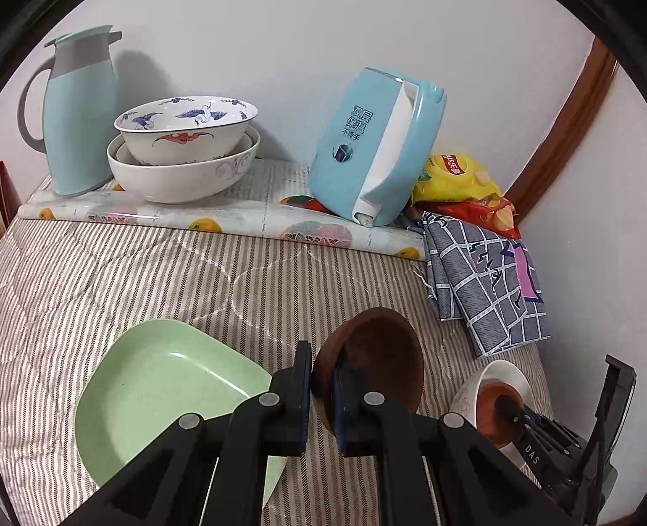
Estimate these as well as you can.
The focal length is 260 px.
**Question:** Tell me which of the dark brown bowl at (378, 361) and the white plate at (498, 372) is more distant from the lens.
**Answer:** the white plate

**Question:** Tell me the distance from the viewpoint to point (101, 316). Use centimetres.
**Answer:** about 16.6 cm

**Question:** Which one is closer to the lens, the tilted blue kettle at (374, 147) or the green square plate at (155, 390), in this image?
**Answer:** the green square plate

